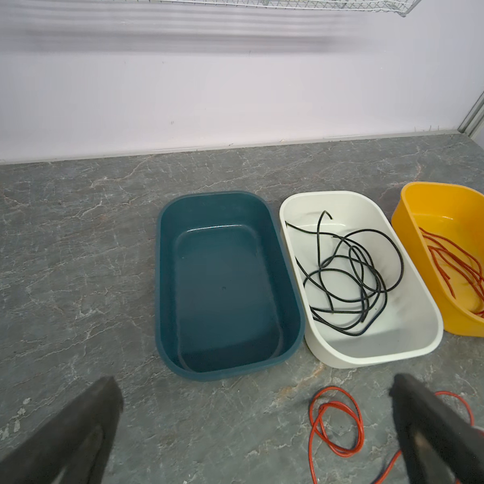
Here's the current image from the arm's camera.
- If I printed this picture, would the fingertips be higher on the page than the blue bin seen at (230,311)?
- no
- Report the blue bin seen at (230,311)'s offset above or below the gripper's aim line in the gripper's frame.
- 16.1 cm down
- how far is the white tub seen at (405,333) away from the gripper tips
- 34.7 cm
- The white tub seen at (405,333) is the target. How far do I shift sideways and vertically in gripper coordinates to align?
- 21.0 cm right, then 18.2 cm down
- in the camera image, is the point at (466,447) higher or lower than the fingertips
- lower
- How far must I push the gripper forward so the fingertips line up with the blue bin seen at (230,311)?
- 22.8 cm
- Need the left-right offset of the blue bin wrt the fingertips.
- 2.3 cm left
